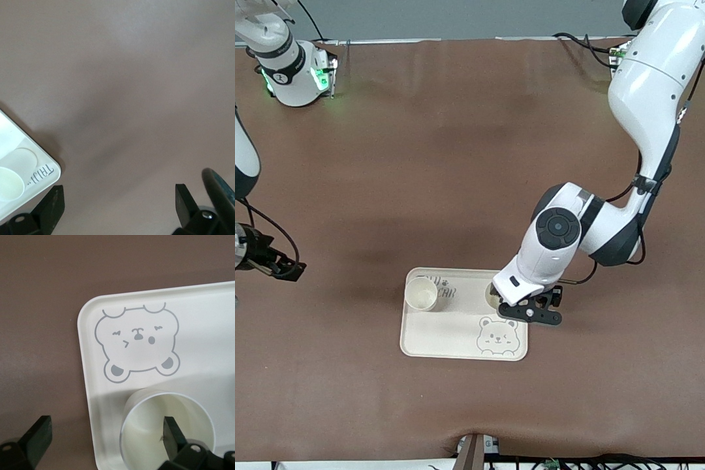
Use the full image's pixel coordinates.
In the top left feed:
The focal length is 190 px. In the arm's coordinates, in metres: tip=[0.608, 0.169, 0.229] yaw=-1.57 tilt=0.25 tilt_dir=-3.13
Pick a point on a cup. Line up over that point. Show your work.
Cup: pixel (0, 181)
Where the gripper would land: (124, 107)
Error right in the image ≈ -0.242 m
Error up in the image ≈ -0.128 m
Image right, in the arm's axes = (cos(yaw), sin(yaw)) = (cos(-1.57), sin(-1.57)) = (0.001, -1.000)
Image up, in the arm's axes = (-sin(yaw), cos(yaw)) = (1.000, 0.001)
Move = error right × image right + error up × image up = -0.242 × (0.001, -1.000) + (-0.128) × (1.000, 0.001) = (-0.128, 0.242) m
New position = tip + move = (0.608, 0.169) + (-0.128, 0.242) = (0.480, 0.411) m
Length of the move = √((-0.128)² + 0.242²) = 0.274 m
Lined up before moving (within 0.02 m)? 0.274 ≥ 0.02, so no
